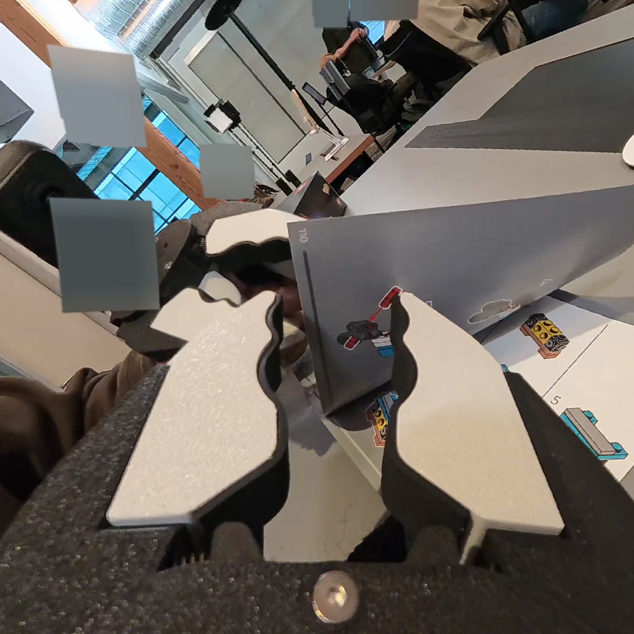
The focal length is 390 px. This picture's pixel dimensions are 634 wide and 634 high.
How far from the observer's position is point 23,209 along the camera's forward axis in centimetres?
19.4

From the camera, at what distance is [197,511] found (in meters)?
0.064

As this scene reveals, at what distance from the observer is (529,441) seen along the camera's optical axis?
0.074 m

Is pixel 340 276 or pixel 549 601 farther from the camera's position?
pixel 340 276

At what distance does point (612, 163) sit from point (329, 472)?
0.255 meters

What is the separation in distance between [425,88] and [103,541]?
2761 mm

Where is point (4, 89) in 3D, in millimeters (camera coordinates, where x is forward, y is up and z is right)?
(3700, 2027, -2765)

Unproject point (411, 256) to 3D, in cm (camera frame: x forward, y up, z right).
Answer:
(14.0, 2.2, 3.5)

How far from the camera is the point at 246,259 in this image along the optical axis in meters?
0.215

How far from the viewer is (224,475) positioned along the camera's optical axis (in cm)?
6.9

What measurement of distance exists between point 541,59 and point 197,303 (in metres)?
0.518

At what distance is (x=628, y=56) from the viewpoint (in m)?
0.310

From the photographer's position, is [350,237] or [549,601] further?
[350,237]

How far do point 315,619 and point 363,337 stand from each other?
11.5 cm

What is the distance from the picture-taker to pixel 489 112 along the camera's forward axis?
466mm

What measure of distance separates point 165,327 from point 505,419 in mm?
169

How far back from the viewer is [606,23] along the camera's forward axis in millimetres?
390

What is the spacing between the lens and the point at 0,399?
0.362m

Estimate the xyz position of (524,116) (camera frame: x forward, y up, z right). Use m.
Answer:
(0.382, 0.198, 0.207)
